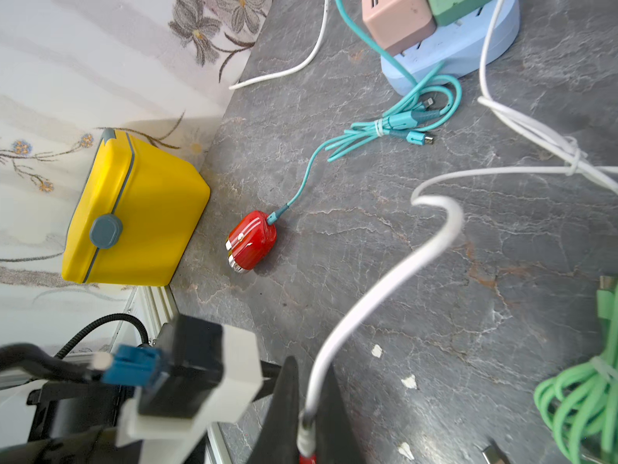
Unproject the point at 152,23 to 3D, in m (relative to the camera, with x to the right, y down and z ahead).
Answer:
(-0.273, -0.338, 0.437)

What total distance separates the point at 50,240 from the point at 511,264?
2.271ft

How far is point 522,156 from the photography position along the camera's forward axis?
17.4cm

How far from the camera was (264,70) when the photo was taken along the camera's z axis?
43.5cm

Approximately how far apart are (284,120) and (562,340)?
342 mm

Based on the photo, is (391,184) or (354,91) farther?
(354,91)

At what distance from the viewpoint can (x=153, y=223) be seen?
41.9cm

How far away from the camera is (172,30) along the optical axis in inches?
18.05

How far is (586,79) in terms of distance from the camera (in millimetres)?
161

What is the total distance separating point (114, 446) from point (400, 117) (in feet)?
0.94

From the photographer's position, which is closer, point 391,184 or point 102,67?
point 391,184

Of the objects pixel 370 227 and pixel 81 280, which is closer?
pixel 370 227

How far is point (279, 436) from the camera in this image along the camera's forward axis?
2.47 inches

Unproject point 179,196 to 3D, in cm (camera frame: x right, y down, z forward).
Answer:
(-21.6, -5.6, 42.7)

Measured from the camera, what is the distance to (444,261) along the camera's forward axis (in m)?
0.19

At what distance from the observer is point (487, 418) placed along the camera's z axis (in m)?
0.16

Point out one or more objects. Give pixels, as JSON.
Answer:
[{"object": "smooth white cable", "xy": [387, 280]}]

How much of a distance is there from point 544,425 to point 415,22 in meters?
0.25
